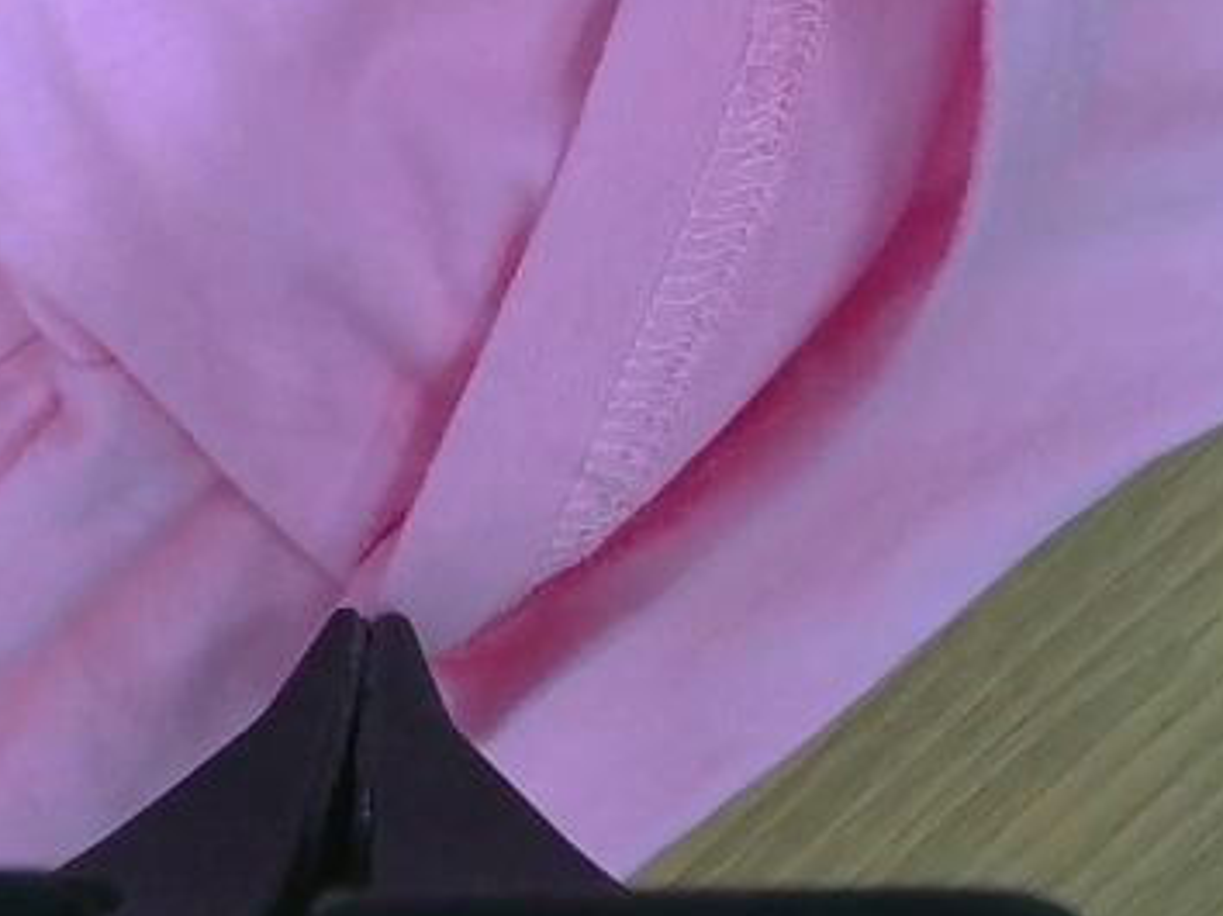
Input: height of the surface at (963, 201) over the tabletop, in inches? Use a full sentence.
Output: Measured up from the tabletop, the surface at (963, 201) is at 0.6 inches.
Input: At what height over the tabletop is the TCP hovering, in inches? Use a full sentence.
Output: The tool tip's height over the tabletop is 0.8 inches.
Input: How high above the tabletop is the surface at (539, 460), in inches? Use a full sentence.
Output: The surface at (539, 460) is 0.7 inches above the tabletop.
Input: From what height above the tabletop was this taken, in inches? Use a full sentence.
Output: The lens's height over the tabletop is 6.1 inches.
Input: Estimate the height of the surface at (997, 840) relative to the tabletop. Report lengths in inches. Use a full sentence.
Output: Measured up from the tabletop, the surface at (997, 840) is at 0.0 inches.
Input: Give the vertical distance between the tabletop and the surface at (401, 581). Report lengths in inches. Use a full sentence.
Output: Relative to the tabletop, the height of the surface at (401, 581) is 0.6 inches.
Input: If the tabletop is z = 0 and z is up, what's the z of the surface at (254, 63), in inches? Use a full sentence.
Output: Relative to the tabletop, the height of the surface at (254, 63) is 0.6 inches.
